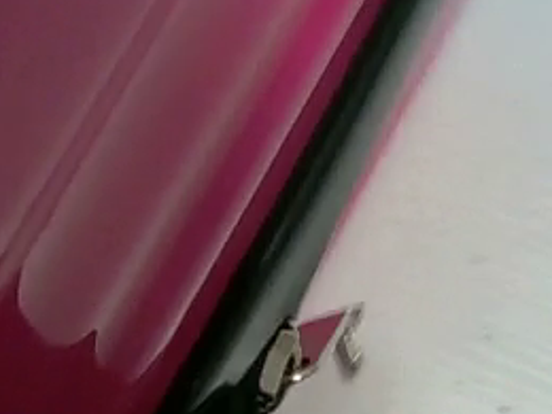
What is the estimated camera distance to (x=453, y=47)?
0.245m

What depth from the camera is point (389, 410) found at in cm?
21.3

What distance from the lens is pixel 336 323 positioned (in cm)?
22.1

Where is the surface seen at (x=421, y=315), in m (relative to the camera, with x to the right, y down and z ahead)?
(0.039, 0.029, 0.221)

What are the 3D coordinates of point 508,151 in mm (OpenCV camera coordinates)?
(64, -15, 235)

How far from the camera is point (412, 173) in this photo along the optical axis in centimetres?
23.4

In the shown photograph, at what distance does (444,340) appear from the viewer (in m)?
0.219

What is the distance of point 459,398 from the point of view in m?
0.214

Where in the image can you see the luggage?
(13, 200)

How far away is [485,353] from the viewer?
0.713 feet

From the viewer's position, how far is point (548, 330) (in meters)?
0.218
